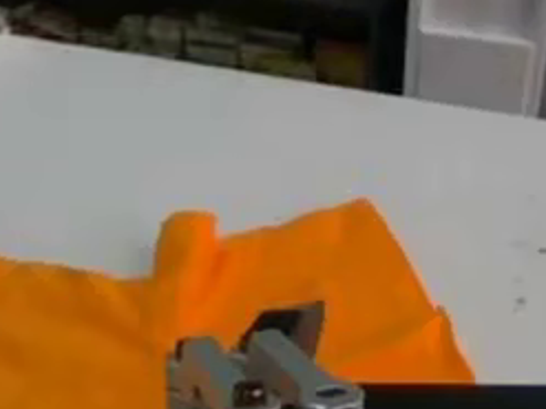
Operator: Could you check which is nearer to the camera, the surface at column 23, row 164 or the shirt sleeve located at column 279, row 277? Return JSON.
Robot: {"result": "shirt sleeve located at column 279, row 277"}
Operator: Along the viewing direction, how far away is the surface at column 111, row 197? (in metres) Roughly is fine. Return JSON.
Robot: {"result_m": 0.46}
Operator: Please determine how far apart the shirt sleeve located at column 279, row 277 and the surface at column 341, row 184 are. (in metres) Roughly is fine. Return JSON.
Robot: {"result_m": 0.09}
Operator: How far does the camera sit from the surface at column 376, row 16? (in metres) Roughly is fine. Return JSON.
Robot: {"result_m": 1.56}
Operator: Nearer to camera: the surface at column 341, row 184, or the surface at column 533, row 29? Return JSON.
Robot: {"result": "surface at column 341, row 184"}
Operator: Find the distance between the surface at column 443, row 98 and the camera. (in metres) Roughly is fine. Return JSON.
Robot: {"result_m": 1.53}
